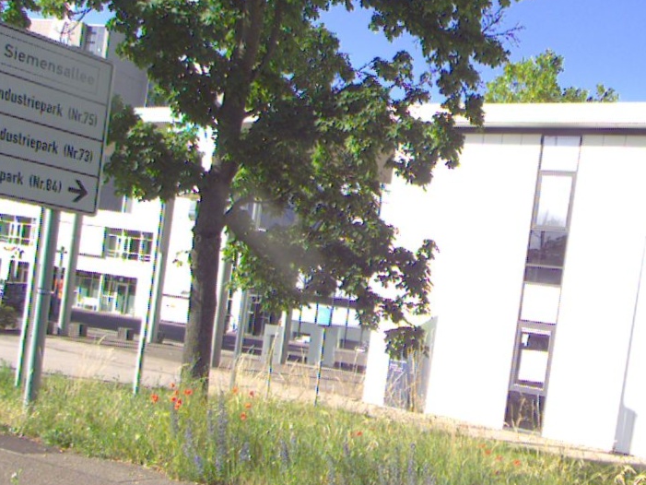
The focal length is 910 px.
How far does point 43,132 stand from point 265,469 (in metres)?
5.11

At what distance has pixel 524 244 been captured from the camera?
23.7m

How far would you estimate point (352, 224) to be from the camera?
16.7m

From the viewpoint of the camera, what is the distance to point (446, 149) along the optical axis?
1173 cm

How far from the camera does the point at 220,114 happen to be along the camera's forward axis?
1376 centimetres

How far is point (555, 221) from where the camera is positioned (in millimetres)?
23162

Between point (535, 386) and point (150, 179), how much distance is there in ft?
48.4

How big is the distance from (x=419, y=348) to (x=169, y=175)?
438 centimetres

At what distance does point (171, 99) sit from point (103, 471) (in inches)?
255

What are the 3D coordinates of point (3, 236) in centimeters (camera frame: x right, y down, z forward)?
(-2671, -15, 8435)

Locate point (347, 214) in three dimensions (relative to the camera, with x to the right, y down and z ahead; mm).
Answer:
(496, -460, 16544)

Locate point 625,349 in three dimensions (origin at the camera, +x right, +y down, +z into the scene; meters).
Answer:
(7.38, 2.49, 21.34)

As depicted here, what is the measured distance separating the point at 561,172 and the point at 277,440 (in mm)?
16399

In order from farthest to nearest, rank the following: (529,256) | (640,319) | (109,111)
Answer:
(529,256) > (640,319) > (109,111)

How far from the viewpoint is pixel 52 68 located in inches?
442

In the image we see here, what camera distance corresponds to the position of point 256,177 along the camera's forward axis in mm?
15276

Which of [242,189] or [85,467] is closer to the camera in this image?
[85,467]

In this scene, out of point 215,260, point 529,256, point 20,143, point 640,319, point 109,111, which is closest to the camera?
point 20,143

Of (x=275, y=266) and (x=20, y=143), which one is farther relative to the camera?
(x=275, y=266)

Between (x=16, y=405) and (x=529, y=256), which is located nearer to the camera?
(x=16, y=405)

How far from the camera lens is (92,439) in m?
10.1

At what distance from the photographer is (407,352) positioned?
13.8 m

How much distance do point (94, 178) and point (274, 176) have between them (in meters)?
3.16
